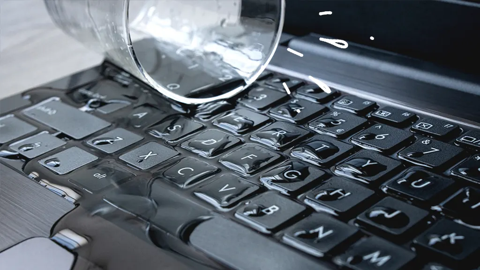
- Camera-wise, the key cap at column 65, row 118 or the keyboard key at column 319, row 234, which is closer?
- the keyboard key
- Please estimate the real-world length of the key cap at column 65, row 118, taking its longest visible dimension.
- 2.9 cm
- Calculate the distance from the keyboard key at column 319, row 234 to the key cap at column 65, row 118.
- 11.3 cm
